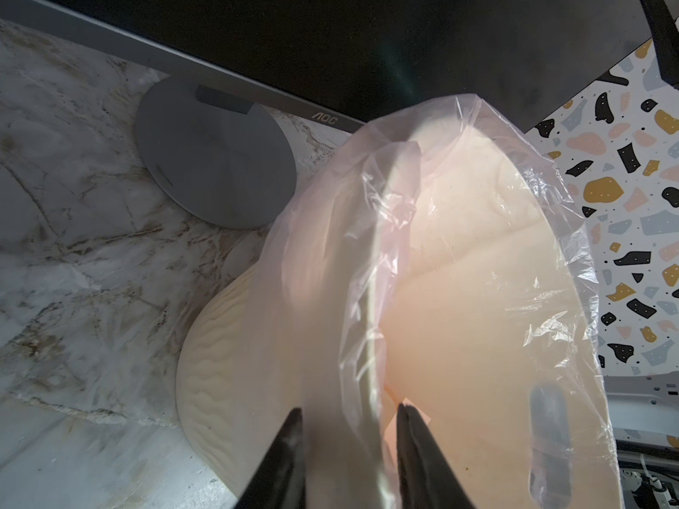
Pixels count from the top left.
[request] How far sideways must you move the gripper to be aligned with the plastic liner at (487,308)? Use centimeters. Count right as positive.
[reply] 12
[request] After a 20 cm push forward along its pointing axis, is the end effector still shy of the plastic liner at (487,308)?
[reply] No
